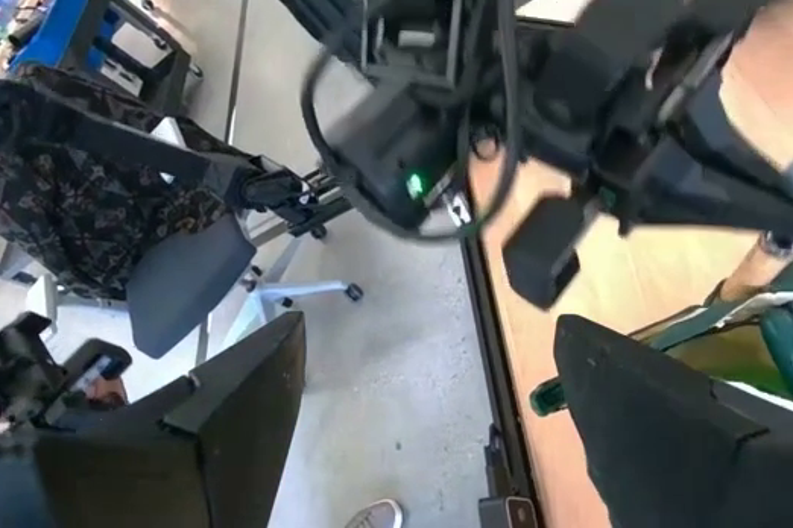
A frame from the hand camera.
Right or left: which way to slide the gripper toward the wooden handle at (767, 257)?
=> right
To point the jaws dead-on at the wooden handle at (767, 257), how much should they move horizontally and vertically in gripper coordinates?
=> right: 7.0 inches / down: 1.3 inches
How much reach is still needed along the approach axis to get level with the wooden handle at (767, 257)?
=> approximately 5.1 inches
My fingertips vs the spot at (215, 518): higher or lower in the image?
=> higher
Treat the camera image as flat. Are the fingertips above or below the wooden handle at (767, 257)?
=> below
